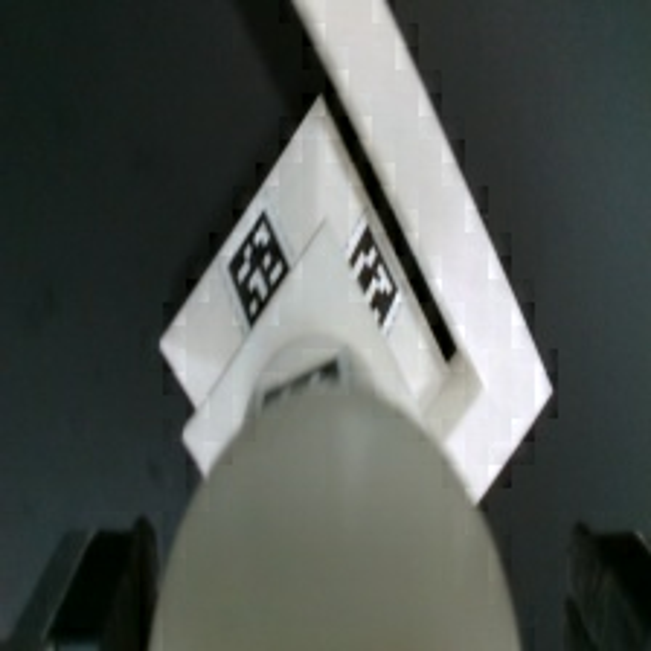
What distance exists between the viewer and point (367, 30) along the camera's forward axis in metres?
0.154

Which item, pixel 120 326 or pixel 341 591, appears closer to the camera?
pixel 341 591

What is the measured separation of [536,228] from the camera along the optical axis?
19.8 centimetres

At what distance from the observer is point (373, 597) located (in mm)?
68

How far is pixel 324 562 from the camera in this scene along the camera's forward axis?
6.9 centimetres

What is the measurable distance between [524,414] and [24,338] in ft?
0.659

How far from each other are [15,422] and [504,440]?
200mm

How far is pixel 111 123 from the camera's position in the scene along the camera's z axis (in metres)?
0.181

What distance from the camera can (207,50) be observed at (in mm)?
180

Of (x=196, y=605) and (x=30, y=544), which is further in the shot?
(x=30, y=544)

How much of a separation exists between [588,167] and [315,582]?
18.1cm

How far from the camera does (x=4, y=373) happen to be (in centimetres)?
19.0

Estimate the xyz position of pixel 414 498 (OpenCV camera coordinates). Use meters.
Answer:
(0.013, 0.016, 0.072)

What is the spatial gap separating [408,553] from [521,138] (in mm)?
155

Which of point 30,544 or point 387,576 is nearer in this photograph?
point 387,576

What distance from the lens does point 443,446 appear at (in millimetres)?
180

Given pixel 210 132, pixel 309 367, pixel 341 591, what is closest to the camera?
pixel 341 591

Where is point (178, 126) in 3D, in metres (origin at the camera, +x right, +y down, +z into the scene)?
(-0.060, -0.043, 0.183)

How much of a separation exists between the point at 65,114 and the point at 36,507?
0.095 m

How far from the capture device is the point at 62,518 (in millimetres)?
199

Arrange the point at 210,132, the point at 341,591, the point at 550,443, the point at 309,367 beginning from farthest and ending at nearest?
the point at 550,443
the point at 210,132
the point at 309,367
the point at 341,591

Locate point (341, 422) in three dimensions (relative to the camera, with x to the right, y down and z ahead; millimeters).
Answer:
(2, 9, 74)

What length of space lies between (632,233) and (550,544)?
0.087 m
